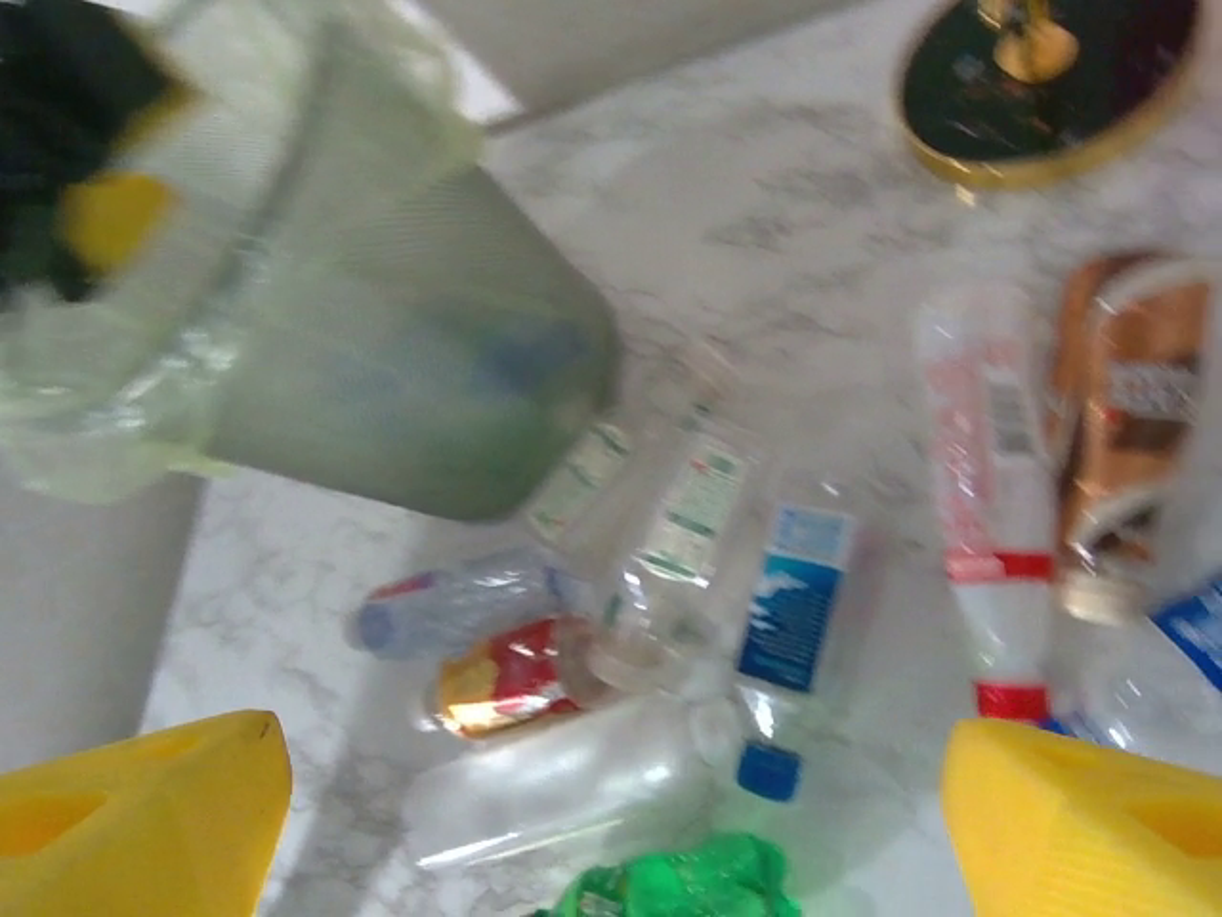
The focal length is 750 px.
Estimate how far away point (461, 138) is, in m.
0.38
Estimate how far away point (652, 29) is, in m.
0.60
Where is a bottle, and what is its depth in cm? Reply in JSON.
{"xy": [434, 612], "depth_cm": 50.2}
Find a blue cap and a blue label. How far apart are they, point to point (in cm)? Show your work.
Blue cap: at (770, 772), depth ~ 36.6 cm
Blue label: at (812, 539), depth ~ 37.3 cm
Gap across the image ~ 11.5 cm
Depth gap = 37.3 - 36.6 = 0.7 cm
Total distance = sqrt(gap across the image**2 + depth gap**2) = sqrt(11.5**2 + 0.7**2) = 11.5 cm
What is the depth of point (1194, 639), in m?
0.28
